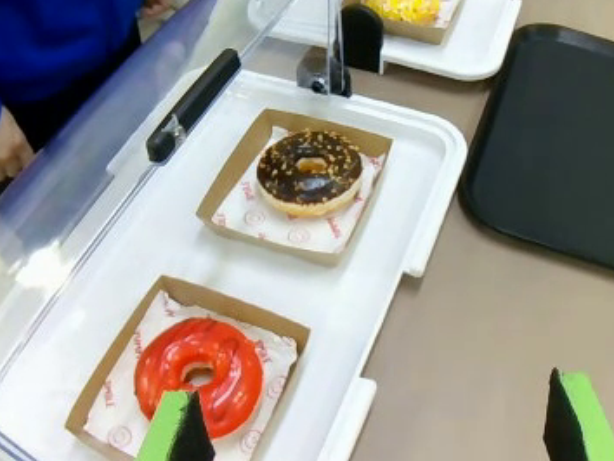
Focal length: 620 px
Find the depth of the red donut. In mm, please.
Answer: 440
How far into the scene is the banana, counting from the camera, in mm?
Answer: Not in view.
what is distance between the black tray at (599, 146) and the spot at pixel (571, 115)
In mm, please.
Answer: 51
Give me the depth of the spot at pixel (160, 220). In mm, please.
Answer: 558
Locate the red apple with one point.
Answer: Can't see any red apple.
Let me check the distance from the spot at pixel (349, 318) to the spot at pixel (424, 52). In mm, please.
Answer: 356
